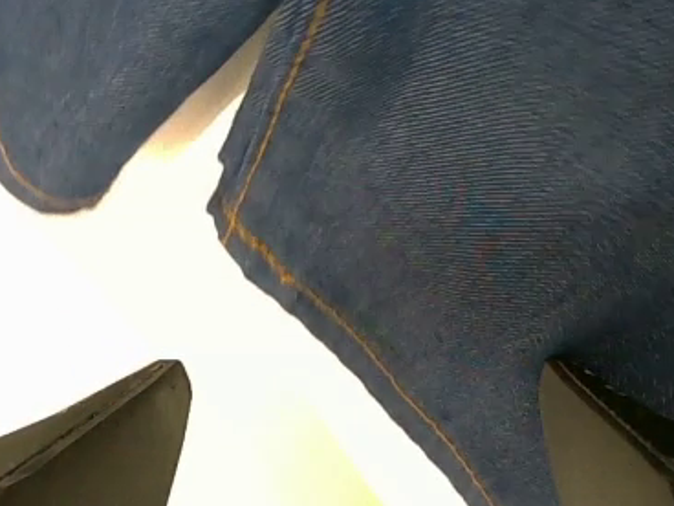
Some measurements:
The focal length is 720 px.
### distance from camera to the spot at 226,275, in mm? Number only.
241

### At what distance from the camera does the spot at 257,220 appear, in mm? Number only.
174

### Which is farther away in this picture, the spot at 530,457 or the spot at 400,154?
spot at 530,457

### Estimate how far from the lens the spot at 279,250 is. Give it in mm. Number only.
176

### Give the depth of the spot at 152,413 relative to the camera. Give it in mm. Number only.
131

